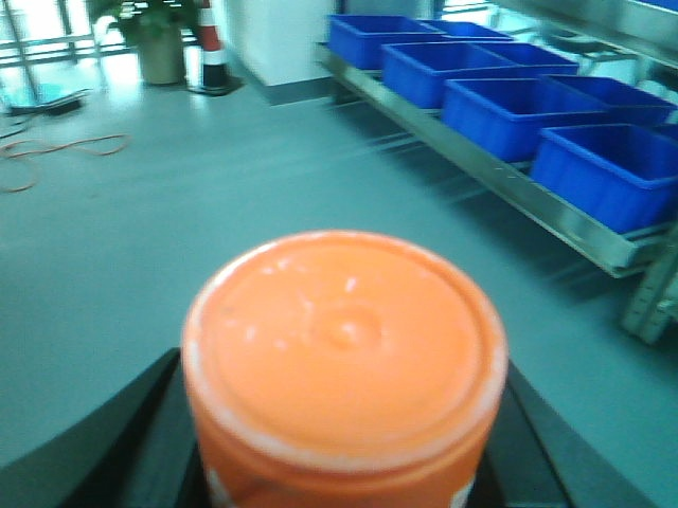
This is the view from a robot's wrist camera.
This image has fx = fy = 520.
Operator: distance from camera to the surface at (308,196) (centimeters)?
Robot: 218 cm.
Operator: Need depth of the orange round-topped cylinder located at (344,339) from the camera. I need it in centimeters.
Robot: 9 cm.
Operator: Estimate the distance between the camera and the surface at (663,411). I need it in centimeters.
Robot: 135 cm.
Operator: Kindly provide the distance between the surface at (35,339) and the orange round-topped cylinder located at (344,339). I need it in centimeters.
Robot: 167 cm.
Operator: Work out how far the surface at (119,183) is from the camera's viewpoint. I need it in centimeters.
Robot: 226 cm.
